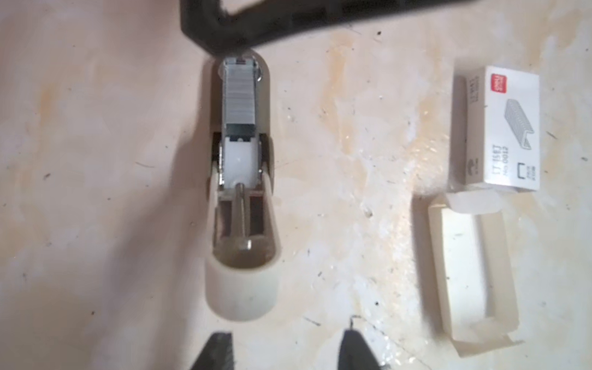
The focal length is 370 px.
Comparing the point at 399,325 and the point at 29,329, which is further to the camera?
the point at 399,325

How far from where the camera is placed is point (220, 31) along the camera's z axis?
3.89 inches

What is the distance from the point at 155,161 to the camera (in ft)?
0.538

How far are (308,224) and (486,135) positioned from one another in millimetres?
93

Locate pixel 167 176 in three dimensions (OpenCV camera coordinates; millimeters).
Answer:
(-58, -4, 165)

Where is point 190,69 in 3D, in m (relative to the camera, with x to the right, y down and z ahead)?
(-0.050, -0.051, 0.168)

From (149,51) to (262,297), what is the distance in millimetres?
122

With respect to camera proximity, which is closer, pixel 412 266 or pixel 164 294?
pixel 164 294

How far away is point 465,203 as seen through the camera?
0.170 metres

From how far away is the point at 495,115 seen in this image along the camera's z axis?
0.178 m

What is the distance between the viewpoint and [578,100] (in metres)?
0.206

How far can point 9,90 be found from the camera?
0.505 feet

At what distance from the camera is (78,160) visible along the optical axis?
0.519 feet

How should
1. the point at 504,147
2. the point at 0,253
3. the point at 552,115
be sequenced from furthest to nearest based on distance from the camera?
the point at 552,115, the point at 504,147, the point at 0,253

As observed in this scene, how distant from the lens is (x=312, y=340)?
0.173m

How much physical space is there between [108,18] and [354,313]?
0.560ft

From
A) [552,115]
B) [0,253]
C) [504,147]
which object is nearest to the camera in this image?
[0,253]

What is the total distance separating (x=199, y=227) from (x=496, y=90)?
6.04 inches

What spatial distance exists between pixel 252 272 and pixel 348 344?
2.8 cm

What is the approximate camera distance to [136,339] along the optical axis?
16.0 cm

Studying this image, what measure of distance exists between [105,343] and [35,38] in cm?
12.8

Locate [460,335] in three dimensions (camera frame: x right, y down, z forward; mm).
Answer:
(73, 62, 176)
